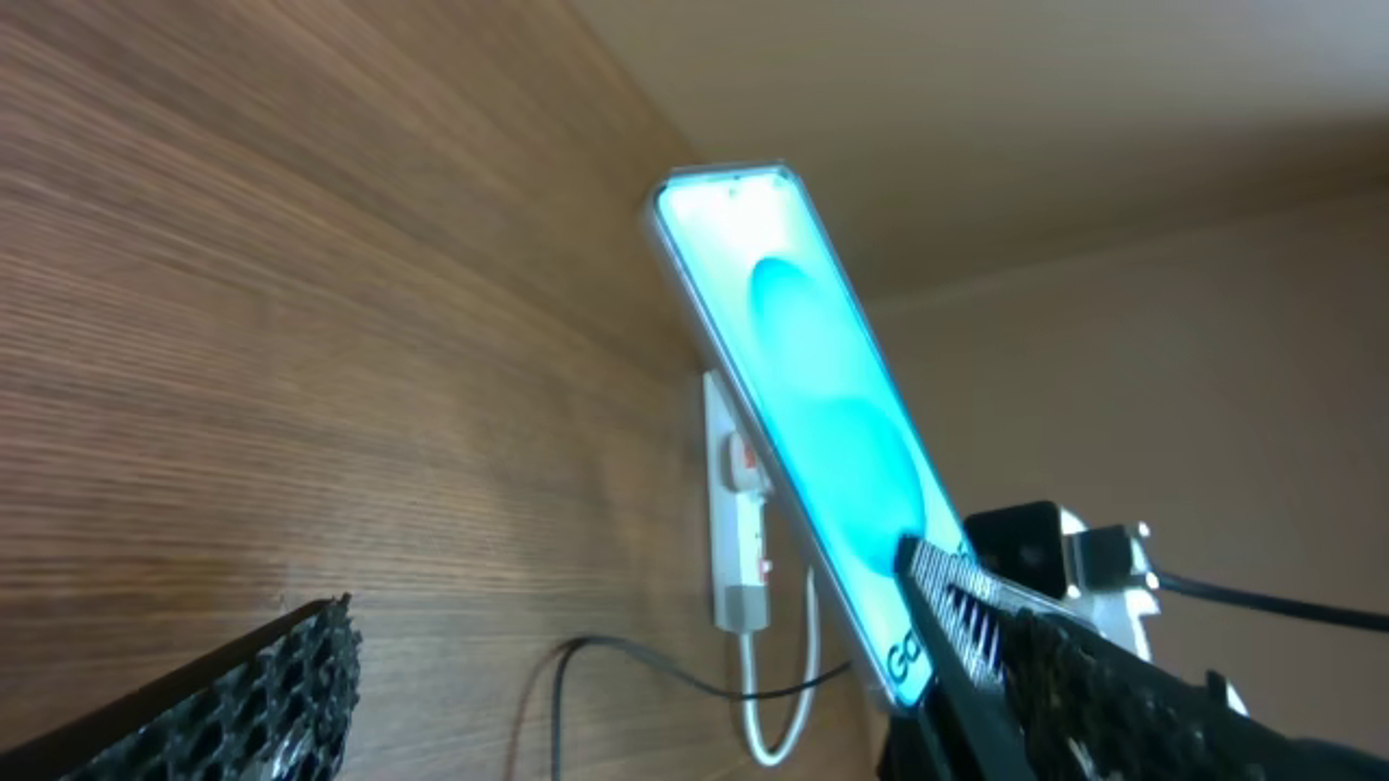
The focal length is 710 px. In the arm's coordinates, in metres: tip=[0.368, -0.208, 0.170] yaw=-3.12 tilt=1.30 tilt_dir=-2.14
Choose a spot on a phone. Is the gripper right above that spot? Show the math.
Phone: at (734, 224)
Where the gripper would land: (12, 683)
Error right in the picture ≈ 0.044 m
Error up in the picture ≈ 0.110 m
Picture right, in the arm's axes = (cos(yaw), sin(yaw)) = (cos(-3.12), sin(-3.12)) = (-1.000, -0.022)
Picture up, in the arm's axes = (-sin(yaw), cos(yaw)) = (0.022, -1.000)
Move = error right × picture right + error up × picture up = 0.044 × (-1.000, -0.022) + 0.110 × (0.022, -1.000) = (-0.042, -0.111) m
New position = tip + move = (0.368, -0.208) + (-0.042, -0.111) = (0.326, -0.319) m
Distance to move = √((-0.042)² + (-0.111)²) = 0.119 m
Lined up (within 0.02 m)? 0.119 ≥ 0.02, so no
